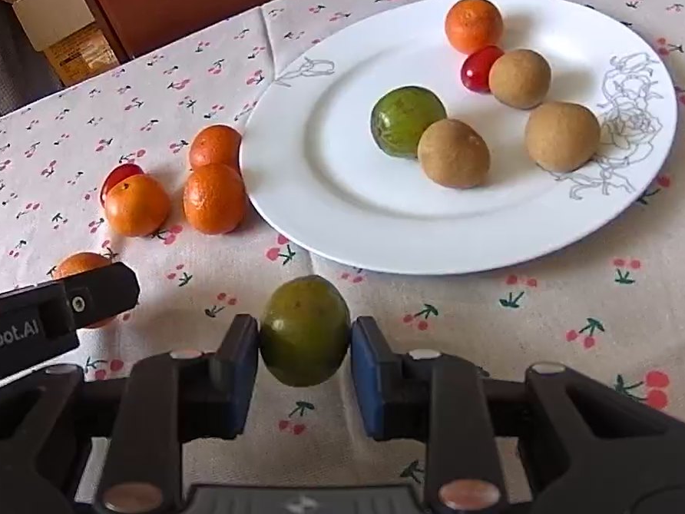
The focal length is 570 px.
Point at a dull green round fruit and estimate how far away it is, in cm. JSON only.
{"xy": [303, 355], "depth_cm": 13.2}
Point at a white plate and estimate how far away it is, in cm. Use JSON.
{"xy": [330, 178], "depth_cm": 24.9}
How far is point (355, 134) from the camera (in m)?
0.27
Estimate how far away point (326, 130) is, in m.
0.28
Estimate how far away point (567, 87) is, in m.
0.24
